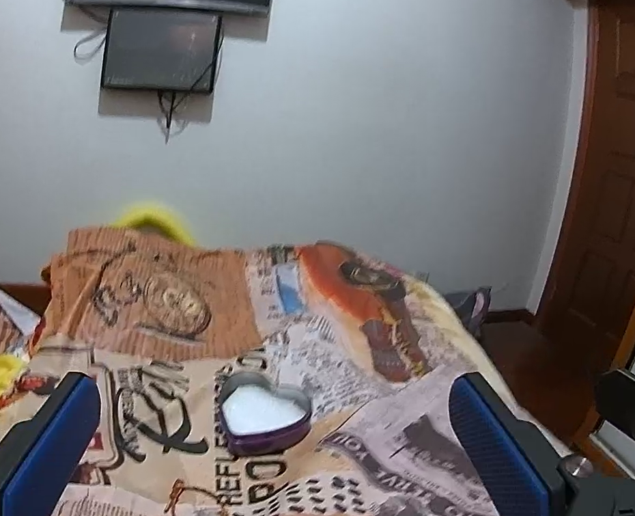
How far into the scene is point (420, 139), counting from the camera, in cm?
170.7 cm.

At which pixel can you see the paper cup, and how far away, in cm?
This image doesn't seem to have a paper cup in it.

Please tell me the depth of the bed at (418, 432) as seen from the camera. (in cm)
42.3 cm.

What is the depth value of point (333, 463), in cm?
34.4 cm.

